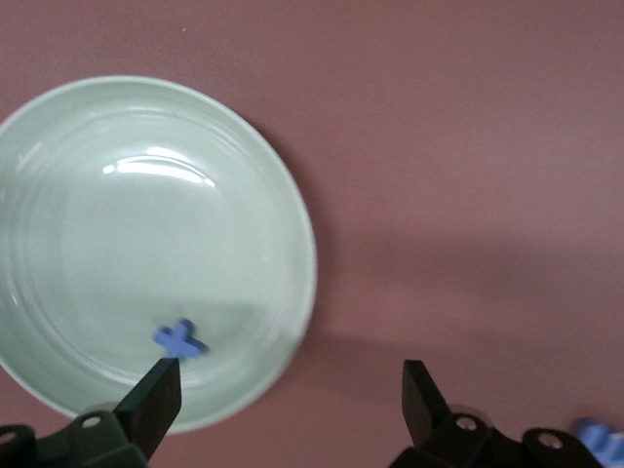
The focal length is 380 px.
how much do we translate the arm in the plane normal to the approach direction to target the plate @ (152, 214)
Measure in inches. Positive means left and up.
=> (3.4, 2.8)
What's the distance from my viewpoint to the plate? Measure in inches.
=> 8.8
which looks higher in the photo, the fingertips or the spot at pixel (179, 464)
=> the fingertips
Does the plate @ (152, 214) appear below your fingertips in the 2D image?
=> no
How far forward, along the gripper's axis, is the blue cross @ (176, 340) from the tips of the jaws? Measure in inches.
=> 2.4
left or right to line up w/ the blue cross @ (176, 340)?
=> left
